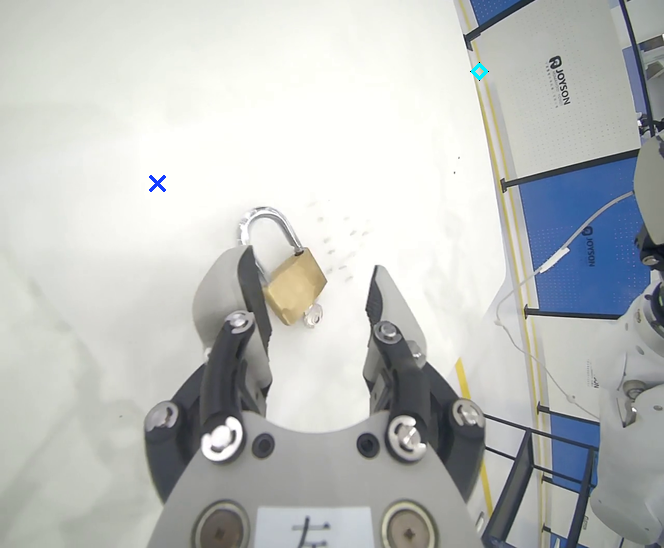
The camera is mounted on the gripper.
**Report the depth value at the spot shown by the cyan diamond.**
2.17 metres

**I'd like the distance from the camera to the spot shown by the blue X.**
0.13 metres

